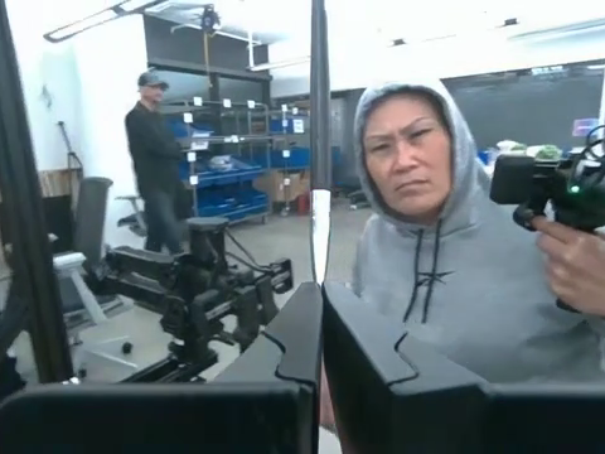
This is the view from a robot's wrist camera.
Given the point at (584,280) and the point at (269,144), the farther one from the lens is the point at (269,144).
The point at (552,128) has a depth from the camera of 173.7 inches.
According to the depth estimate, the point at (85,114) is 146.2 inches from the camera.
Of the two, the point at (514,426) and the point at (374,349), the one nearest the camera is the point at (514,426).
